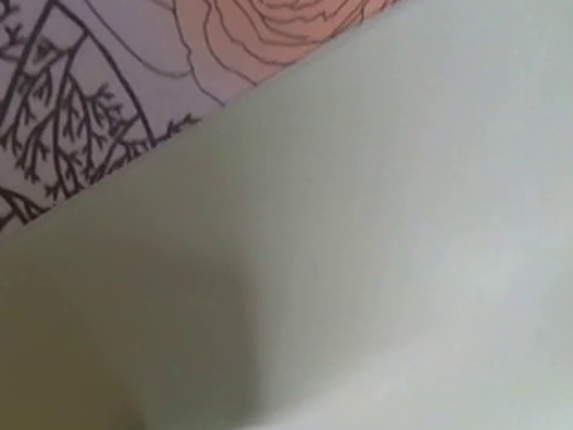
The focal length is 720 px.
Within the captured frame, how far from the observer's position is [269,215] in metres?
0.091

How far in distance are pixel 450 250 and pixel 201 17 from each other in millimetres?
56

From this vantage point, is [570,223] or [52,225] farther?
[570,223]

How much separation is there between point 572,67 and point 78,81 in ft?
0.254

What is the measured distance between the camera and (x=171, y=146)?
0.080 metres

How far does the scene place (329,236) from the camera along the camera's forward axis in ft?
0.319

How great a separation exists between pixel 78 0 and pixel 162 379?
4.7 cm

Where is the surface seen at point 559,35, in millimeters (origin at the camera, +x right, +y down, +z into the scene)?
(40, -26, 109)

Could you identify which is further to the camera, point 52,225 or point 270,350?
point 270,350

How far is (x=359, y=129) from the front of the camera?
94 mm

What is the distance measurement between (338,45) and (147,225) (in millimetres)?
32

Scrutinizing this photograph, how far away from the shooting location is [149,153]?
0.078m

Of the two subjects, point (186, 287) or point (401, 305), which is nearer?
point (186, 287)

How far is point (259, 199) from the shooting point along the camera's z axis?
0.291 feet

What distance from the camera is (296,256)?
0.313 ft

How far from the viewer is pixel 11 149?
7.0 centimetres

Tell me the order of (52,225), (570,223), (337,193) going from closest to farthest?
(52,225) < (337,193) < (570,223)

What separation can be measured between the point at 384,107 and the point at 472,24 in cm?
1.7

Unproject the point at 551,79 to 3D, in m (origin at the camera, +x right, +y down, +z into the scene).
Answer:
(0.040, -0.020, 0.111)

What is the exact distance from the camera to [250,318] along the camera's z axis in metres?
0.095

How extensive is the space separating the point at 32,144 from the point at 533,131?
0.077 metres

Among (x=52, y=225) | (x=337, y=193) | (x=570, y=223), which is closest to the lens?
(x=52, y=225)

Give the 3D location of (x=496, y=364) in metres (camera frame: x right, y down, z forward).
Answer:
(0.036, 0.026, 0.129)
